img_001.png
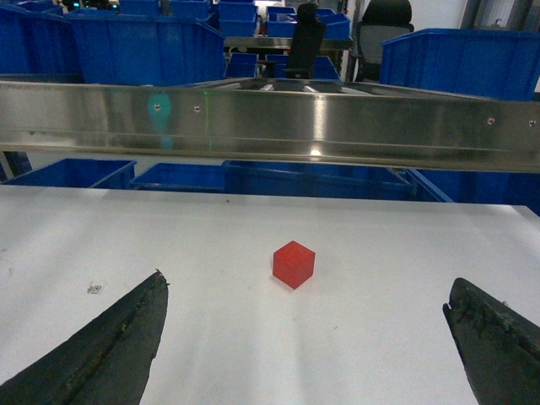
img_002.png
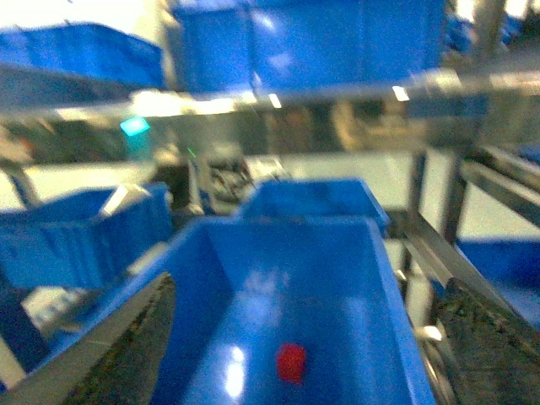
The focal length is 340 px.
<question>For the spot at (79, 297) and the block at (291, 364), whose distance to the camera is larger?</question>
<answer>the spot at (79, 297)</answer>
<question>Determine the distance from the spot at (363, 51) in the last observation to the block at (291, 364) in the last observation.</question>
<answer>0.51 meters</answer>
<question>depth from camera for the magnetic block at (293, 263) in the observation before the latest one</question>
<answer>0.38 meters</answer>
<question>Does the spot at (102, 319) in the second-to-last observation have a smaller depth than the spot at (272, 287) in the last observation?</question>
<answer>yes</answer>
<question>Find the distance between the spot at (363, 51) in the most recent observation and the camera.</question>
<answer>0.56 meters</answer>
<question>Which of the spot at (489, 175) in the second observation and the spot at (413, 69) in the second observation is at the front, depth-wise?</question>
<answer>the spot at (413, 69) in the second observation</answer>
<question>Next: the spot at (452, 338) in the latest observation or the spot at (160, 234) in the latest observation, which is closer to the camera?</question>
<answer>the spot at (452, 338) in the latest observation</answer>
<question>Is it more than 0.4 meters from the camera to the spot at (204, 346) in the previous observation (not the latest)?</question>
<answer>no</answer>
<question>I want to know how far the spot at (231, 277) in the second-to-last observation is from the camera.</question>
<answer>0.41 meters</answer>
